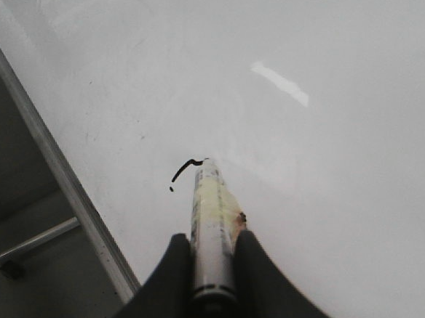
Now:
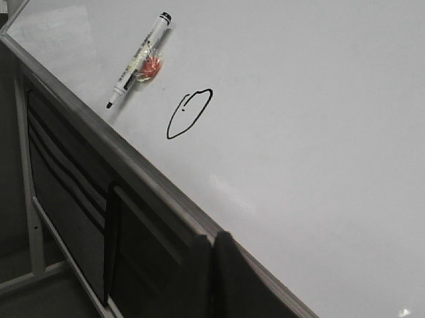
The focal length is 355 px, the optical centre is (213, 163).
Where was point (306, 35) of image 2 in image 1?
[409, 87]
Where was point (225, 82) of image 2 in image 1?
[237, 155]
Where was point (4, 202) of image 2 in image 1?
[30, 152]
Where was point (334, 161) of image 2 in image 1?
out of view
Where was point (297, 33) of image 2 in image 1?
[386, 78]
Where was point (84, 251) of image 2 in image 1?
hidden
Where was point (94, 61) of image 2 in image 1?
[50, 53]
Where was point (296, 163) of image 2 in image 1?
out of view
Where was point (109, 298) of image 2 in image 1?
hidden
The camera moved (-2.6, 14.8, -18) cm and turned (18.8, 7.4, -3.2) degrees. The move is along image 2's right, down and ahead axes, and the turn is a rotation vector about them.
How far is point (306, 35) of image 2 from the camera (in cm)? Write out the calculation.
Same point in image 1: (409, 87)
Lens distortion: small
Without the rotation = (409, 87) rotated by (-18.8, -7.4, 3.2) degrees = (351, 215)
Parallax in y = 215 - 35 = 180 px
Pixels from centre = 215 - 163 = 52 px
Depth = (focal length · move down - pixels from centre · move ahead) / parallax = (355 · 14.8 - 52 · (-18)) / 180 = (5254 - (-936)) / 180 = 6190 / 180 = 34.4 cm
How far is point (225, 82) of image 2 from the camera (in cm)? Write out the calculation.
Same point in image 1: (237, 155)
Lens distortion: small
Without the rotation = (237, 155) rotated by (-18.8, -7.4, 3.2) degrees = (188, 275)
Parallax in y = 275 - 82 = 193 px
Pixels from centre = 275 - 163 = 112 px
Depth = (focal length · move down - pixels from centre · move ahead) / parallax = (355 · 14.8 - 112 · (-18)) / 193 = (5254 - (-2016)) / 193 = 7270 / 193 = 37.7 cm
